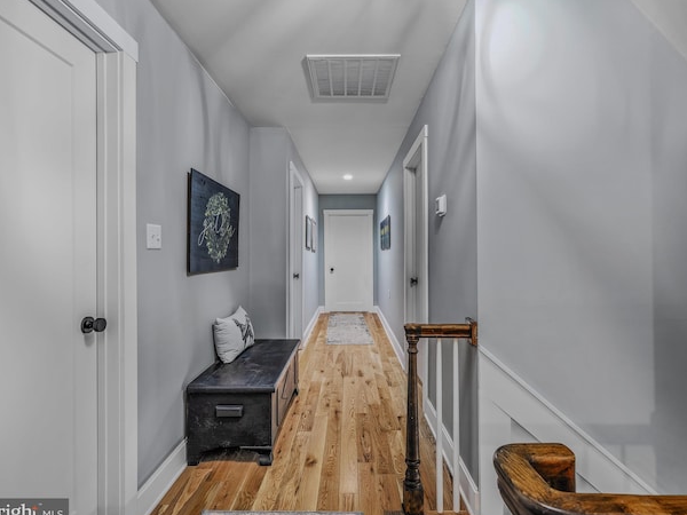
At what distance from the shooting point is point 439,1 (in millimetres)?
1712

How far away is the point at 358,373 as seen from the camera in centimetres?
354

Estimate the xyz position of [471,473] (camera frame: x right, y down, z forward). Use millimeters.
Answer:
(608, 1025, 1717)

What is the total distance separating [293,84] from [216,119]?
0.60m

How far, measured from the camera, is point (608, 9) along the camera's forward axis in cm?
157

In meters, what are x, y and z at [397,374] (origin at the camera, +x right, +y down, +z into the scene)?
(0.53, 1.13, 3.49)

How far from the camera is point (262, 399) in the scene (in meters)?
2.04

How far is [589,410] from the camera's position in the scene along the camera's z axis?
158 centimetres

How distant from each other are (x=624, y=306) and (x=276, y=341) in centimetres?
234

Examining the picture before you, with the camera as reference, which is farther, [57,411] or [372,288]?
[372,288]

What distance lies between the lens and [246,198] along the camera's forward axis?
3.29 meters

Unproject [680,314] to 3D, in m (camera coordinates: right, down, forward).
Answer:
(1.45, 0.24, 1.54)

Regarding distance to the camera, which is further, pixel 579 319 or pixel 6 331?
pixel 579 319

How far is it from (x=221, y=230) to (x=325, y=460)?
1.65m

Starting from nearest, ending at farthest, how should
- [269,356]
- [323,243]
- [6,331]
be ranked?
[6,331]
[269,356]
[323,243]

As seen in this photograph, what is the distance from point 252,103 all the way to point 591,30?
7.43ft

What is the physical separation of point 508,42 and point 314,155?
3.00 metres

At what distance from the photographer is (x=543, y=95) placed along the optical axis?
5.27ft

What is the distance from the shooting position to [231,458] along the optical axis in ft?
6.97

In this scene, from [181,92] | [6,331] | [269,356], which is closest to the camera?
[6,331]

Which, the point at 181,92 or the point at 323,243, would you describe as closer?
the point at 181,92

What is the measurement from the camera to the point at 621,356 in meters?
1.57

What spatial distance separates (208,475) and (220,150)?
2085 millimetres
